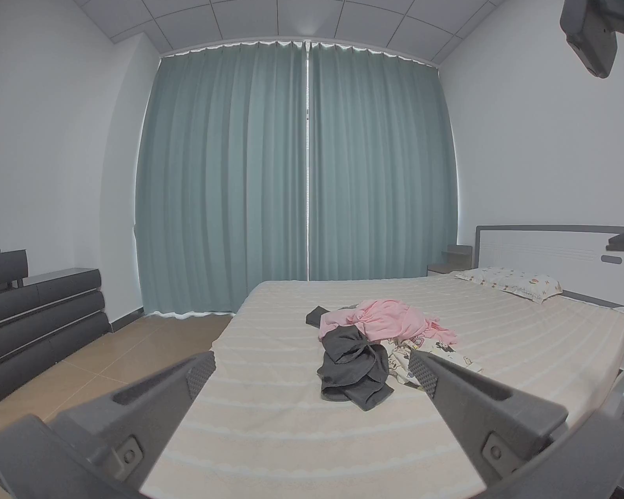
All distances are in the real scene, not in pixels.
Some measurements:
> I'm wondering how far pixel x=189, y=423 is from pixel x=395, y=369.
47 cm.
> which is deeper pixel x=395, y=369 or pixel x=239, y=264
Pixel x=239, y=264.
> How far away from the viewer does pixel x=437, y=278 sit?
148 cm.
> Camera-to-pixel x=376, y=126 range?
175 cm.
